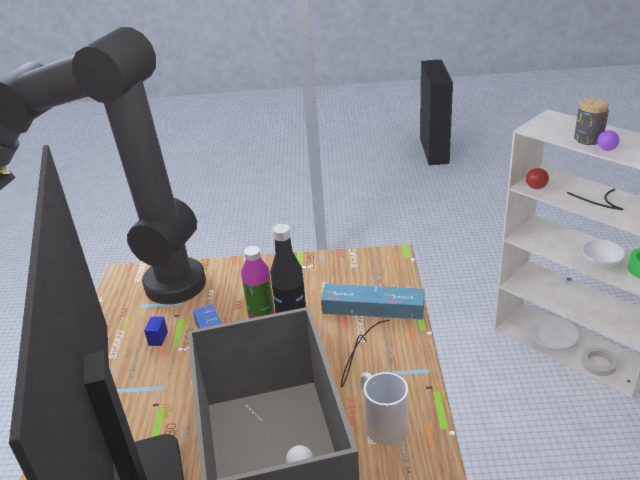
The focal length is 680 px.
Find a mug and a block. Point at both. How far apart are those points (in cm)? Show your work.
Mug: at (385, 417), depth ≈ 104.2 cm
Block: at (156, 331), depth ≈ 128.8 cm
Gap in the image plane ≈ 42.3 cm
Depth gap = 128.8 - 104.2 = 24.6 cm
Straight-line distance = √(gap in the image plane² + depth gap²) = √(42.3² + 24.6²) = 48.9 cm
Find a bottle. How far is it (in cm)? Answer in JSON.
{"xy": [256, 284], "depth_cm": 129.4}
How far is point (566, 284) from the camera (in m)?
2.350
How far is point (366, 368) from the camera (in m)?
1.222
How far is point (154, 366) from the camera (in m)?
1.264
